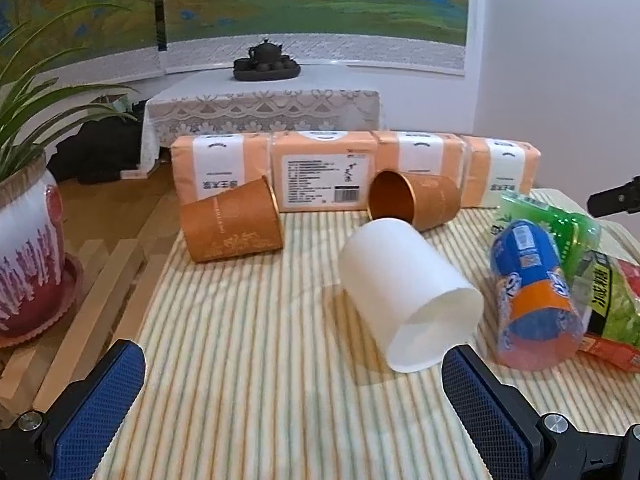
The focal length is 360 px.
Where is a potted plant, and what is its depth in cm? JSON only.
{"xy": [2, 272], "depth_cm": 21.4}
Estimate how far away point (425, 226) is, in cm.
34.8
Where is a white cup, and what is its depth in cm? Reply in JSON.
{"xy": [418, 306], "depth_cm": 19.2}
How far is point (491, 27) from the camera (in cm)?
135.3
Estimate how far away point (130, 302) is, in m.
0.32
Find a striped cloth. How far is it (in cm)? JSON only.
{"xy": [270, 447], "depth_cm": 18.5}
